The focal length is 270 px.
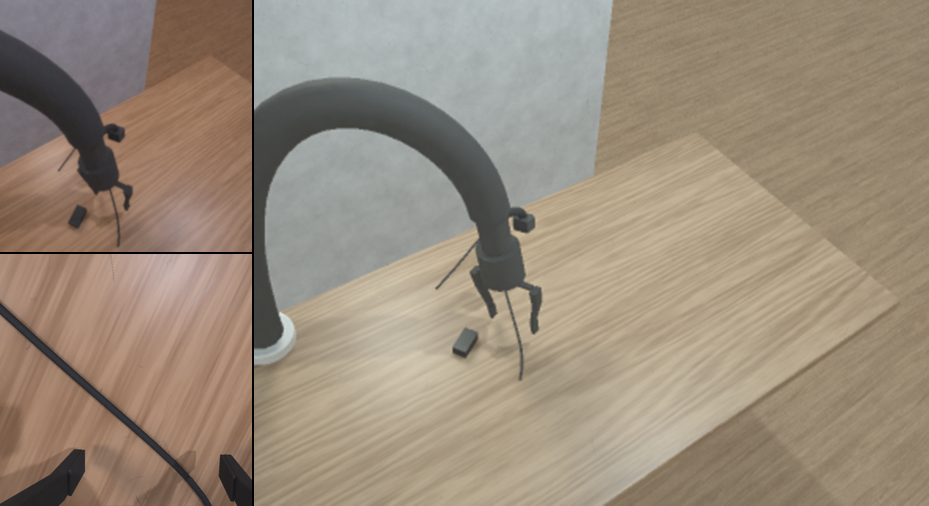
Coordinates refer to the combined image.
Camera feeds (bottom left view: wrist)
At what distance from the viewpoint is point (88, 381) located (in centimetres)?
16.3

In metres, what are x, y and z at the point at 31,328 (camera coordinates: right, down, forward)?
(-0.052, -0.029, 0.154)

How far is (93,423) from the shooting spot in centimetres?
16.7

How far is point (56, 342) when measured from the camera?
157 mm

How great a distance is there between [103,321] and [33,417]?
70mm

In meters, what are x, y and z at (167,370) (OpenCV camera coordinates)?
(0.026, -0.006, 0.166)

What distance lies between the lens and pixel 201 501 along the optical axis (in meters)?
0.185

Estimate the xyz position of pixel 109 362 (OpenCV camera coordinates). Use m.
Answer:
(-0.009, -0.011, 0.162)

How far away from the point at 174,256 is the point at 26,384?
0.113 metres

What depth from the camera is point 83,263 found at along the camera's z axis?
151 mm

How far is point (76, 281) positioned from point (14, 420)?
0.087 metres

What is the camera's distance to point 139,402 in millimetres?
168

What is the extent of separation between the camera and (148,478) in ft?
0.583

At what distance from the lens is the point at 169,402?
17.0cm

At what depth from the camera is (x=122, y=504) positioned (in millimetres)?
179

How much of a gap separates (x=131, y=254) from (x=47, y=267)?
0.047 metres

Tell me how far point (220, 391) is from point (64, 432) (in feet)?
0.336
